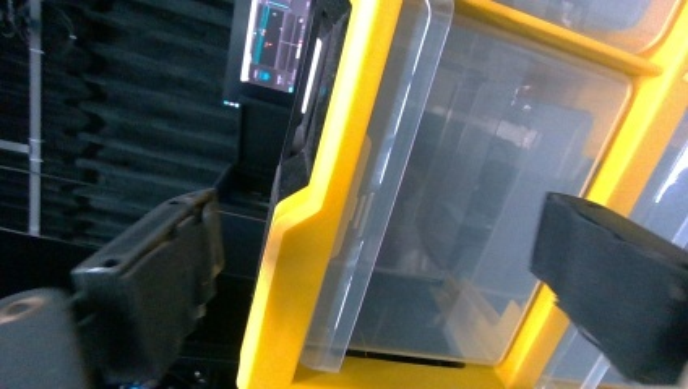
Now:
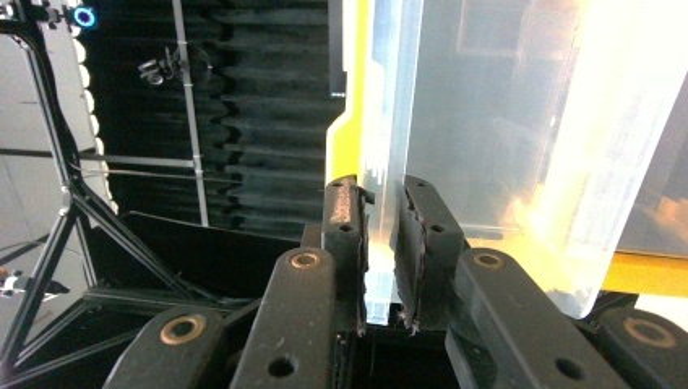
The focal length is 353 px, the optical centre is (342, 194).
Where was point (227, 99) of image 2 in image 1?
[92, 80]
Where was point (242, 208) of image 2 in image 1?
[93, 211]
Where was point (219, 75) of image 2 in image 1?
[85, 49]
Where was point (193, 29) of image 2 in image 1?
out of view
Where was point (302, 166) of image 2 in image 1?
[178, 172]
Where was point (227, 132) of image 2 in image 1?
[86, 118]
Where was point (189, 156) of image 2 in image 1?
[23, 139]
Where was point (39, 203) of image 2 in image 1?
out of view
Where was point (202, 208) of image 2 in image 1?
[33, 207]
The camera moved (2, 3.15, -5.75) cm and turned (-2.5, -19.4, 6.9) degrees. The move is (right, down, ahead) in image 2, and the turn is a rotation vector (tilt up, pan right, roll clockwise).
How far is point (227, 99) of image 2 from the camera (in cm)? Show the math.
Match in image 1: (92, 80)
Lens distortion: small
Without the rotation = (92, 80) rotated by (2.5, 19.4, -6.9) degrees = (229, 102)
Shift in y = 102 - 99 = 3 px, too small to triangulate
Estimated depth ≈ 199.4 cm
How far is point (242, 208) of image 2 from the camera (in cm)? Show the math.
Match in image 1: (93, 211)
Lens distortion: small
Without the rotation = (93, 211) rotated by (2.5, 19.4, -6.9) degrees = (244, 213)
Shift in y = 213 - 208 = 5 px, too small to triangulate
Estimated depth ≈ 224.8 cm
